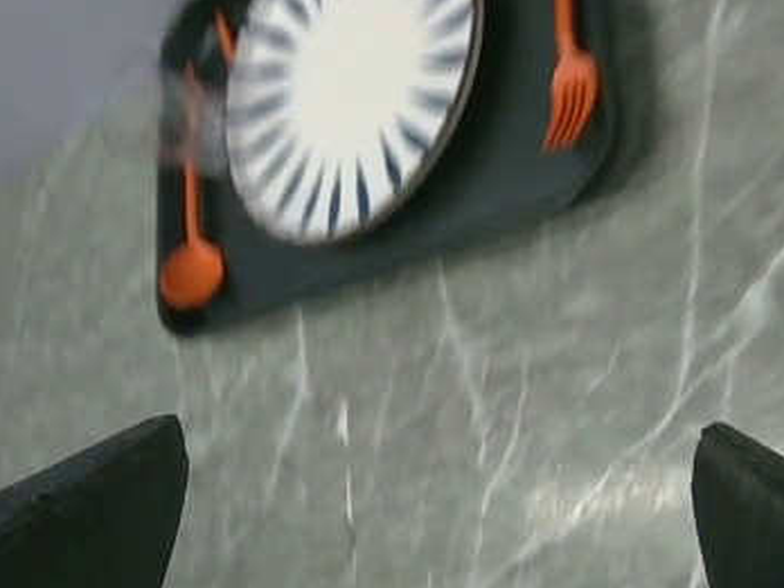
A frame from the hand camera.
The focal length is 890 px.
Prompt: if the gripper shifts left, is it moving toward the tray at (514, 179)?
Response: no

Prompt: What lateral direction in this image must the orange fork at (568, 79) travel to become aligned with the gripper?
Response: left

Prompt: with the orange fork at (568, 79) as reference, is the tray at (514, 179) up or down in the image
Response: down

